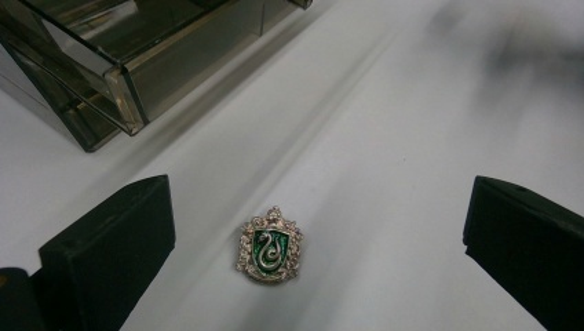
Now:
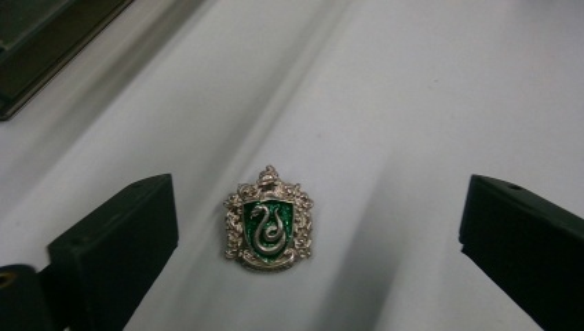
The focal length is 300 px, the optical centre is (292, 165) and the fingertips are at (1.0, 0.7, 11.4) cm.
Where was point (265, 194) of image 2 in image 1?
[270, 225]
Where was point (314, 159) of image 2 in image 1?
[308, 206]
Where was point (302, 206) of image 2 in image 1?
[295, 237]
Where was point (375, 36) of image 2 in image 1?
[362, 122]
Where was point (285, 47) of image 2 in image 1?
[296, 123]
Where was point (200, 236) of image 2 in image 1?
[219, 251]
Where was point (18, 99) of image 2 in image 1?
[103, 138]
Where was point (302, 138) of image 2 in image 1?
[300, 190]
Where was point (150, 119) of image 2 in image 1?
[193, 163]
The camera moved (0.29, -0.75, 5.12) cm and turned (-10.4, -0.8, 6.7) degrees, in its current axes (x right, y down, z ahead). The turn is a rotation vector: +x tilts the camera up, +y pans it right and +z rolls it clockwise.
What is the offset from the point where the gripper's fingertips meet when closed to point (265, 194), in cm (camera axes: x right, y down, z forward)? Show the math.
Same point in image 1: (270, 225)
Lens distortion: small
Without the rotation = (270, 225) rotated by (10.4, 0.8, -6.7) degrees = (278, 172)
Disparity in y = 172 - 194 = -22 px
Pixels from centre = 172 - 165 = 7 px
Depth = (focal length * move down - pixels from centre * move ahead) / disparity = (300 * (-0.75) - 7 * 5.12) / (-22) = (-225 - 35.84) / (-22) = -260.84 / (-22) = 11.9 cm
Right of the camera = (x - centre x) * depth / focal length = (265 - 292) * 11.9 / 300 = -1.1 cm
Down from the camera = (y - centre y) * depth / focal length = (194 - 165) * 11.9 / 300 = 1.2 cm
From the fingertips = (right, down, depth) - fingertips = (-1.1, 1.2, 11.9) - (1.0, 0.7, 11.4) = (-2.1, 0.5, 0.5) cm
Between the fingers? maybe
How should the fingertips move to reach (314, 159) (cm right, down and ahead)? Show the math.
Same point in image 1: (308, 206)
Lens distortion: small
Without the rotation = (308, 206) rotated by (10.4, 0.8, -6.7) degrees = (314, 149)
Disparity in y = 149 - 159 = -10 px
Pixels from centre = 149 - 165 = -16 px
Depth = (focal length * move down - pixels from centre * move ahead) / disparity = (300 * (-0.75) - (-16) * 5.12) / (-10) = (-225 - (-81.92)) / (-10) = -143.08 / (-10) = 14.3 cm
Right of the camera = (x - centre x) * depth / focal length = (314 - 292) * 14.3 / 300 = 1.0 cm
Down from the camera = (y - centre y) * depth / focal length = (159 - 165) * 14.3 / 300 = -0.3 cm
From the fingertips = (right, down, depth) - fingertips = (1.0, -0.3, 14.3) - (1.0, 0.7, 11.4) = (0.0, -1.0, 2.9) cm
Between the fingers? no
